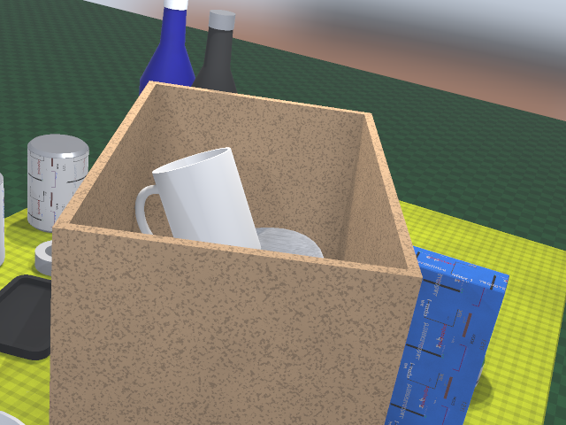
how much further back is the can near (53, 176) compared to the tray near (19, 319)
A. 141 mm
B. 50 mm
C. 30 mm
D. 84 mm
A
Tell me the distance between the camera and pixel (204, 307).
A. 72 mm
B. 141 mm
C. 275 mm
D. 535 mm
D
Where along the depth axis is pixel (268, 282), counting from the camera?
A. 302 mm
B. 525 mm
B
Pixel (187, 356) and pixel (279, 217): which is further from the camera?
A. pixel (279, 217)
B. pixel (187, 356)
A
I'd like the distance from the camera to pixel (443, 357).
A. 356 mm
B. 651 mm
B
Report the depth value at pixel (55, 163).
A. 903 mm
B. 1738 mm
A
From this vantage point, how far off is pixel (15, 196)?
A. 1816 mm
B. 4183 mm
C. 2756 mm
D. 1196 mm
C
Could you tell me how far apart the can near (53, 176) and the tray near (19, 319) really are?
A. 209 mm
B. 135 mm
A
